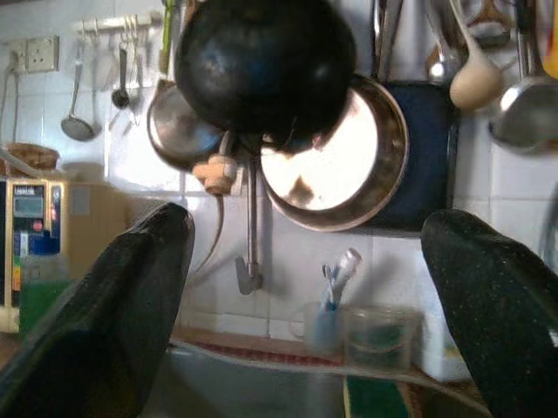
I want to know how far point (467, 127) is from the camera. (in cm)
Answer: roughly 59.1 cm
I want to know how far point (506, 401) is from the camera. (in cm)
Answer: roughly 6.8 cm
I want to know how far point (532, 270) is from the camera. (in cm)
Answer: roughly 6.5 cm
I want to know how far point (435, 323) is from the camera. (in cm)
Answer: roughly 50.9 cm
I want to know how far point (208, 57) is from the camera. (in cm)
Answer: roughly 51.3 cm
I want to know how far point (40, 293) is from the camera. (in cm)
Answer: roughly 49.2 cm
